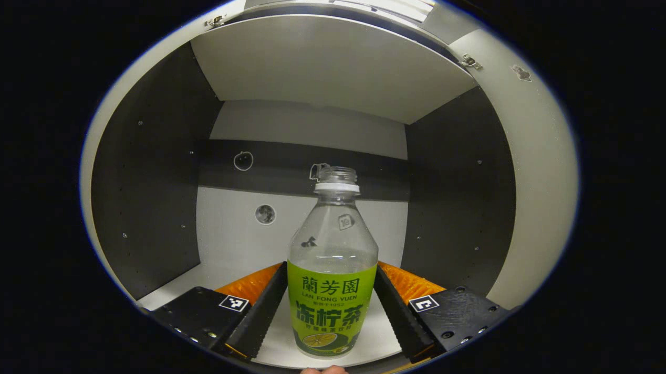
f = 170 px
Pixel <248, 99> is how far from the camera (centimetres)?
Approximately 28.7 centimetres.

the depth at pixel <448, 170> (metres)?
Somewhere near 0.258 metres.

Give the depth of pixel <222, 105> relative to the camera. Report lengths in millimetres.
It's 279 millimetres away.

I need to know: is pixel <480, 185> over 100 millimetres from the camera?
Yes.

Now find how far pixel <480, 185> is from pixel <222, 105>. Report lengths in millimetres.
roughly 525 millimetres

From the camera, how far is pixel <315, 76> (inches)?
I'd estimate 9.2 inches.

